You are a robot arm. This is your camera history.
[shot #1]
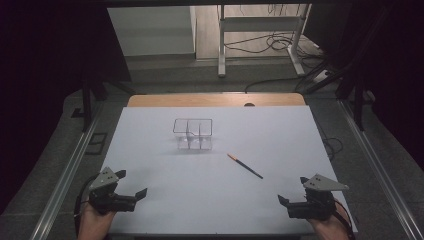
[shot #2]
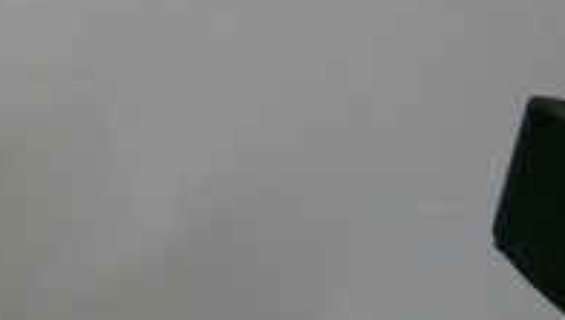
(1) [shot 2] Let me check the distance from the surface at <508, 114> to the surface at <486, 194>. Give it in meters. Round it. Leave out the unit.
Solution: 0.04
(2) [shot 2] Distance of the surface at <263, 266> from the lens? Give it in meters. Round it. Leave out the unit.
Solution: 0.19
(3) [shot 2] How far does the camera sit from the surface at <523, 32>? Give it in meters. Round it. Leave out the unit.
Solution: 0.28
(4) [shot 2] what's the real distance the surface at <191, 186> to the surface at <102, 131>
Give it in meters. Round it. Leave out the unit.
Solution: 0.04
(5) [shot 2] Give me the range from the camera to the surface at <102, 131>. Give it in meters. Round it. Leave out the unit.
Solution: 0.20
